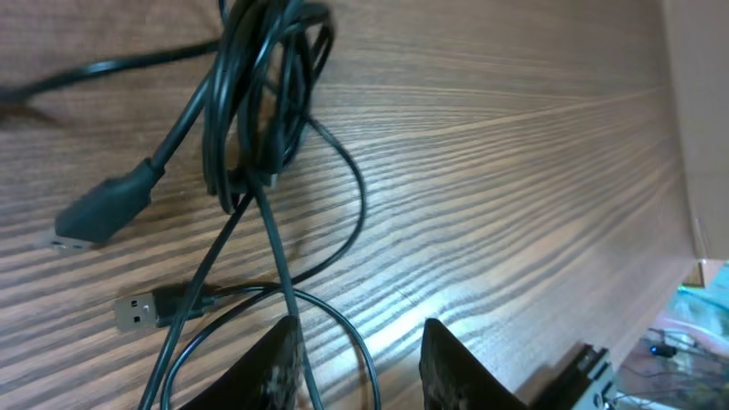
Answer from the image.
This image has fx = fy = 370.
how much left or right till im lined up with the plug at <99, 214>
Left 0.084m.
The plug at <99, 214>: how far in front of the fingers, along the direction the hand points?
0.032m.
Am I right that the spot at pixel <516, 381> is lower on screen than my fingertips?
Yes.
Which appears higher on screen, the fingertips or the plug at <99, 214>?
The plug at <99, 214>.
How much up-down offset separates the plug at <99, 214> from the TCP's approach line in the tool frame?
Up 0.018m.
